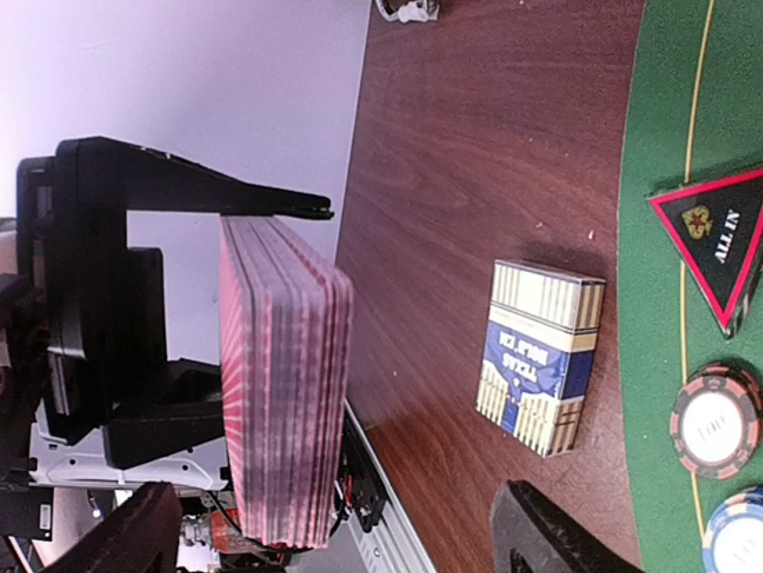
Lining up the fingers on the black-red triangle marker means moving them 13.7 cm to the right and 5.0 cm up.
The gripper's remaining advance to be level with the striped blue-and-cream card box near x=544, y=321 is 12.0 cm.
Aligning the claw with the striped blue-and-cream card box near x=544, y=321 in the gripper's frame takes 10.3 cm to the right and 2.4 cm down.
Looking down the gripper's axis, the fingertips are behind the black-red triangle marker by 6.3 cm.
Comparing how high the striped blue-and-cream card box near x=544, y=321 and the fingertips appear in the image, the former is higher.
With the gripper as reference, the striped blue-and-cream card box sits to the right.
